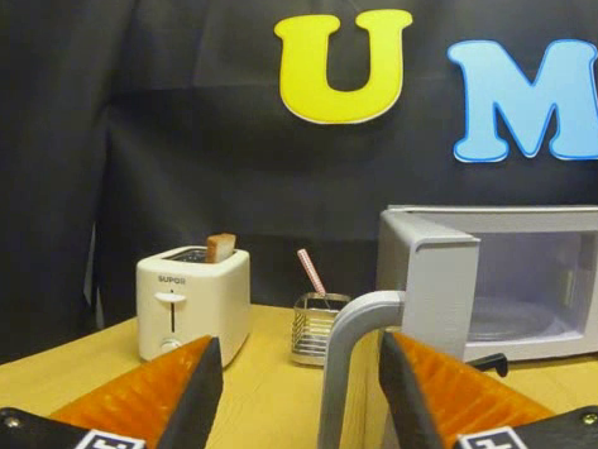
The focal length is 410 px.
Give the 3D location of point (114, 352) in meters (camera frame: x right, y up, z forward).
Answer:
(-0.255, -0.211, 0.515)

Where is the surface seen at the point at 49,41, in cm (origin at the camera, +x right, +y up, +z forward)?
(-56.2, 44.7, 71.4)

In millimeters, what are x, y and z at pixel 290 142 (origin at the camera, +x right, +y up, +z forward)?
(-19, 197, 852)

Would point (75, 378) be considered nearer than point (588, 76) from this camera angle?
Yes

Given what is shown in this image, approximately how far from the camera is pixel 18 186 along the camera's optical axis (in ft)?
2.323

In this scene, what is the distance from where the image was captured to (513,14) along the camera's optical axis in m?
0.716

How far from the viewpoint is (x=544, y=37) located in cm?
69.4

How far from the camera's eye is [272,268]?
875 millimetres

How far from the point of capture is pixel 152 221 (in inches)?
36.56

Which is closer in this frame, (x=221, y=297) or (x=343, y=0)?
(x=221, y=297)

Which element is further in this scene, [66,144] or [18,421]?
[66,144]

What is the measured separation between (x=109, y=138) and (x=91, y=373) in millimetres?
719

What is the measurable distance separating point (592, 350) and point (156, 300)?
22.49 inches

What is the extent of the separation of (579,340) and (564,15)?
2.573 feet

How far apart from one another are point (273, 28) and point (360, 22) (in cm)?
20.9

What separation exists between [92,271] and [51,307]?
18.9cm

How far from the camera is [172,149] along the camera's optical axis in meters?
0.917

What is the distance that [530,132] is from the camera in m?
0.708

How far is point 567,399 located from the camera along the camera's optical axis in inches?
14.49

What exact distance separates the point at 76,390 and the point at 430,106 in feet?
2.637

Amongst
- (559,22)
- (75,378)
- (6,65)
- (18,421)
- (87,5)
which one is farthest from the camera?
(87,5)

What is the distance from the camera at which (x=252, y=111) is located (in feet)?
2.852

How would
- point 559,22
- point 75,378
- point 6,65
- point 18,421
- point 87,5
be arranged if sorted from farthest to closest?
point 87,5 → point 559,22 → point 6,65 → point 75,378 → point 18,421
